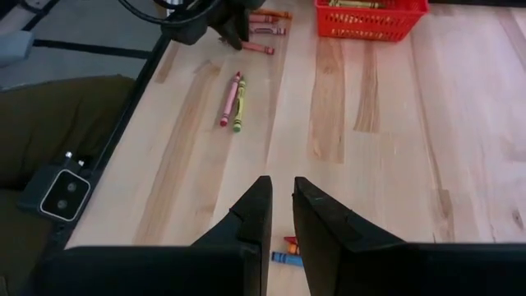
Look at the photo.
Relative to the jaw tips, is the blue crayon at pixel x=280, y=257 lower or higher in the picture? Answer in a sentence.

The blue crayon at pixel x=280, y=257 is lower in the picture.

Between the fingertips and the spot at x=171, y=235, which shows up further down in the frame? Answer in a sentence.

The spot at x=171, y=235 is further down in the frame.

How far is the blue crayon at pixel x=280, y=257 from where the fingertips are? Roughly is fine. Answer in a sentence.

Distance from the claw tips to the blue crayon at pixel x=280, y=257 is estimated at 165 mm.

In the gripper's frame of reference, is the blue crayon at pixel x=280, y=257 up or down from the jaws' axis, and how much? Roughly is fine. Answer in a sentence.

The gripper's vertical error to the blue crayon at pixel x=280, y=257, expressed in its own frame, is 130 mm down.

